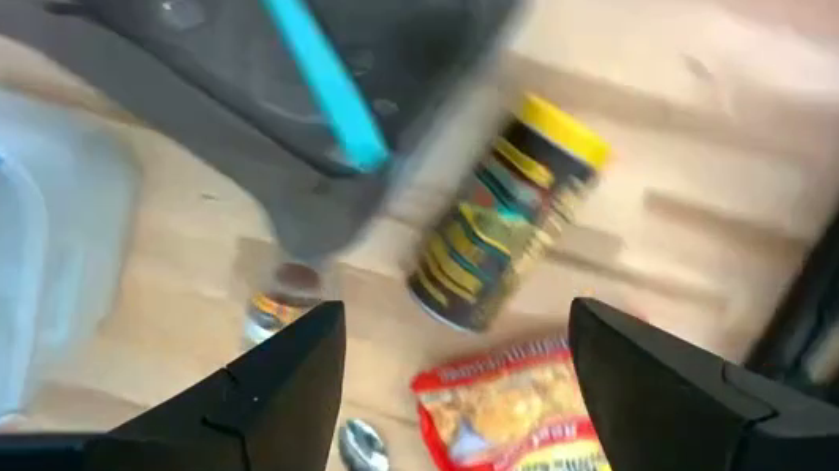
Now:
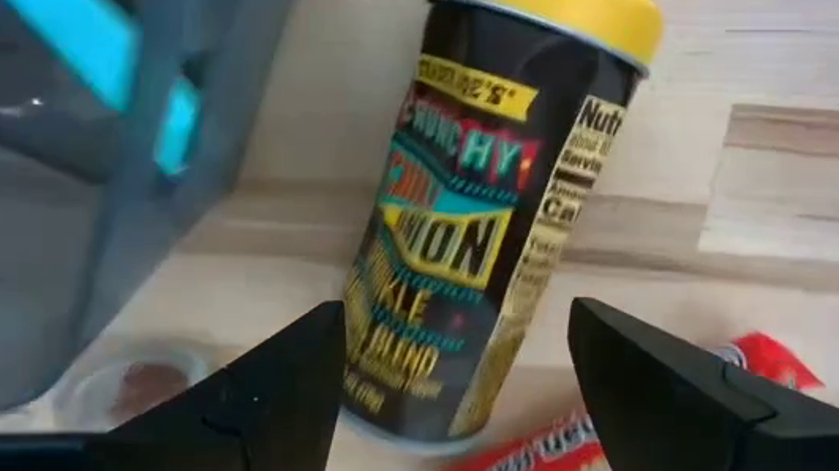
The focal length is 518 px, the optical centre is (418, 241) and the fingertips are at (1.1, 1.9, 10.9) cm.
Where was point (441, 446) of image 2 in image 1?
[468, 328]
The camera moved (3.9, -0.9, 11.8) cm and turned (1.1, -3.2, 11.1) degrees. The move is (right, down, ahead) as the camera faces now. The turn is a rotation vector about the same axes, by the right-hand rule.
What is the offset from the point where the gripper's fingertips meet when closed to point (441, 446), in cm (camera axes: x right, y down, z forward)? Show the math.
Same point in image 1: (468, 328)
Lens distortion: small
Corrected for the turn = (468, 328) rotated by (-1.1, 3.2, -11.1) degrees = (514, 325)
Disparity in y = 325 - 446 = -121 px
Pixels from centre = 325 - 241 = 84 px
Depth = (focal length * move down - pixels from centre * move ahead) / disparity = (518 * (-0.9) - 84 * 11.8) / (-121) = (-466.2 - 991.2) / (-121) = -1457.4 / (-121) = 12.0 cm
Right of the camera = (x - centre x) * depth / focal length = (441 - 418) * 12.0 / 518 = 0.5 cm
Down from the camera = (y - centre y) * depth / focal length = (446 - 241) * 12.0 / 518 = 4.7 cm
From the fingertips = (right, down, depth) - fingertips = (0.5, 4.7, 12.0) - (1.1, 1.9, 10.9) = (-0.6, 2.8, 1.1) cm
Between the fingers? no
